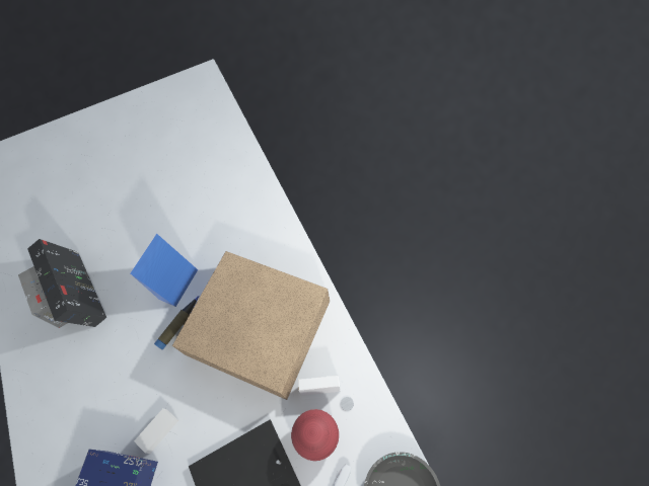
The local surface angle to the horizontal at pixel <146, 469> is 90°.
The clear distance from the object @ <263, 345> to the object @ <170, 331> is 1in.
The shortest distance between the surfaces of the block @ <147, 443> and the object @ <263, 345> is 3in.
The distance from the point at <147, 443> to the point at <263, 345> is 9in.
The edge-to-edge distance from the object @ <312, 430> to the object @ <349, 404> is 1in.
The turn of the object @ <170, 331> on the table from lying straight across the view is 57°.
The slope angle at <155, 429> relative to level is 1°.
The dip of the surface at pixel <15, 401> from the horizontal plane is 0°.
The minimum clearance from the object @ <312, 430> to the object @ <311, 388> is 1in.
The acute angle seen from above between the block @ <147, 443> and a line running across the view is 51°.
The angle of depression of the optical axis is 63°.
